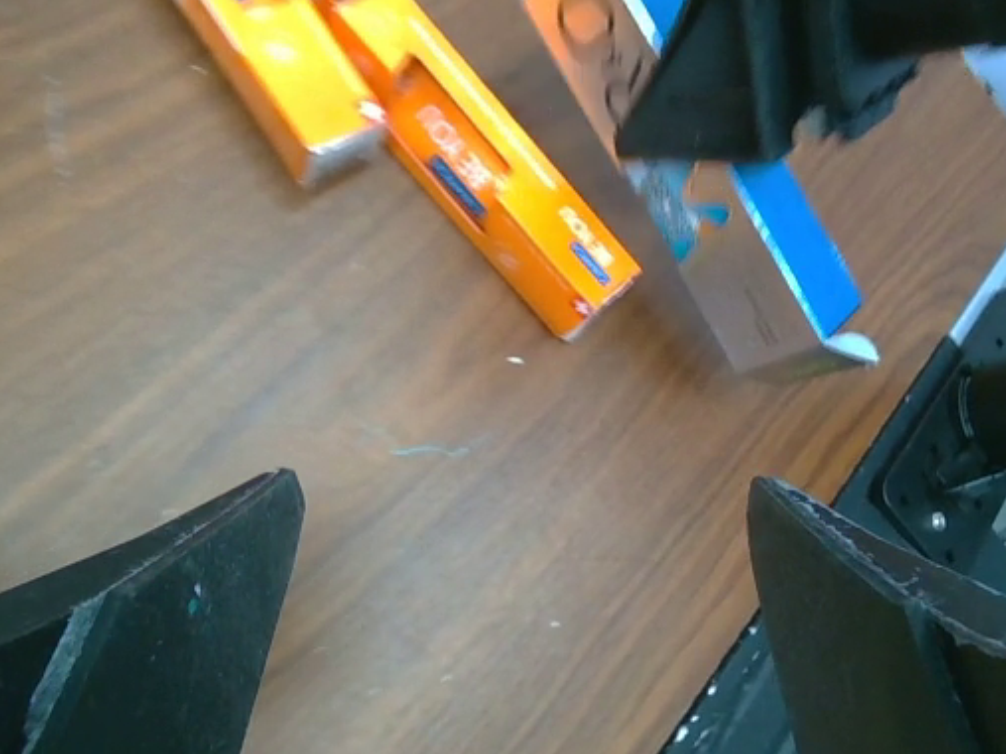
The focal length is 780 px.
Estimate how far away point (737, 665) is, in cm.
34.4
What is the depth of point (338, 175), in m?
0.324
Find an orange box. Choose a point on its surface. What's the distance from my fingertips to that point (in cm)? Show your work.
Where the fingertips would meet: at (521, 495), depth ≈ 14.8 cm
Orange box: at (461, 143), depth ≈ 32.2 cm
Forward = object depth − fingertip depth = 32.2 − 14.8 = 17.4 cm
Right of the fingertips ≈ -3.5 cm
Down from the fingertips ≈ -11.7 cm
Straight-line distance = √(forward² + right² + down²) = √(17.4² + (-3.5)² + (-11.7)²) = 21.3 cm
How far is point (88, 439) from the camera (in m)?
0.260
